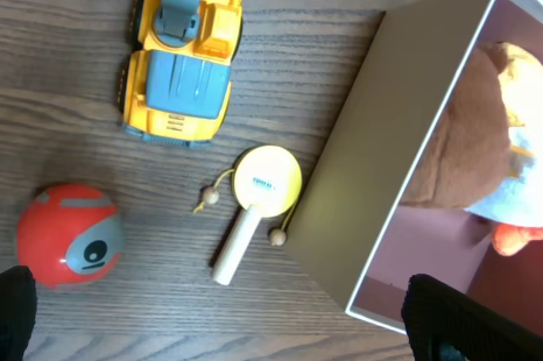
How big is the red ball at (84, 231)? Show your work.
Actual size ≈ 5.3 cm
Opposite edges: (17, 241), (122, 226)
Size in pixels = sqrt((122 - 17)^2 + (241 - 226)^2) = 106 px
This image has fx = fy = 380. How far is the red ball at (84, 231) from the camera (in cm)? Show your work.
Depth = focal length * actual size / size in pixels = 380 * 5.3 / 106 = 19.0 cm
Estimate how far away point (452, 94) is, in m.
0.210
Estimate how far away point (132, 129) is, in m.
0.218
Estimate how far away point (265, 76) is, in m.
0.261
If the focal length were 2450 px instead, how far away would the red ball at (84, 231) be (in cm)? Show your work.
Depth = focal length * actual size / size in pixels = 2450 * 5.3 / 106 = 122.5 cm
